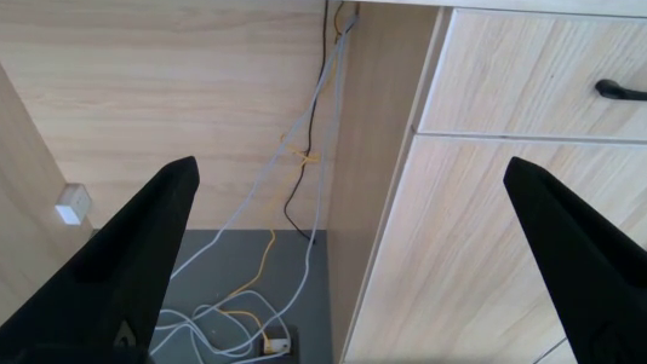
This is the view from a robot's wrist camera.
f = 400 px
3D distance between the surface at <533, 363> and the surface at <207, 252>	873 mm
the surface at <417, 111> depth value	389 mm
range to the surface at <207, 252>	1199 mm
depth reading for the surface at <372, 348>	786 mm
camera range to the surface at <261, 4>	792 mm
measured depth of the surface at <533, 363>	858 mm
